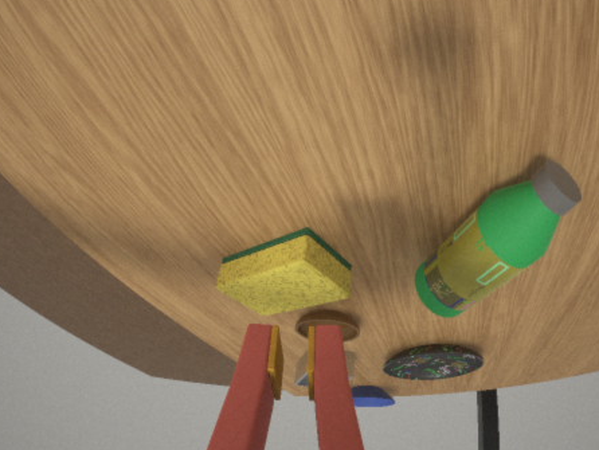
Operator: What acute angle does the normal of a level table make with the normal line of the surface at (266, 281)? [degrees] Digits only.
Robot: 2
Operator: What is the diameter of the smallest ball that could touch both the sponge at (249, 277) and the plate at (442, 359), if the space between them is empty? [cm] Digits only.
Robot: 20
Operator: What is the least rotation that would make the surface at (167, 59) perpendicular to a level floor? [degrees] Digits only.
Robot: 90
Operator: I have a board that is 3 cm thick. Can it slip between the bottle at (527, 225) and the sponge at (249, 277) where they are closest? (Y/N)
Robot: Y
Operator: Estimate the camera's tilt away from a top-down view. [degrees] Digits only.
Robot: 53
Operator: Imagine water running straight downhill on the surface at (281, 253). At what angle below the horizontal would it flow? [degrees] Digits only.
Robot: 90
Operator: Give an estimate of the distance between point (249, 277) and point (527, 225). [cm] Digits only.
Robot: 20
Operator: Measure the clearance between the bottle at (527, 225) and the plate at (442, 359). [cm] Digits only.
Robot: 18
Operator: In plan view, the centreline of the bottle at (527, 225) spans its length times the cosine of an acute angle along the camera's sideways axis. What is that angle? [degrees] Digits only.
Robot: 75
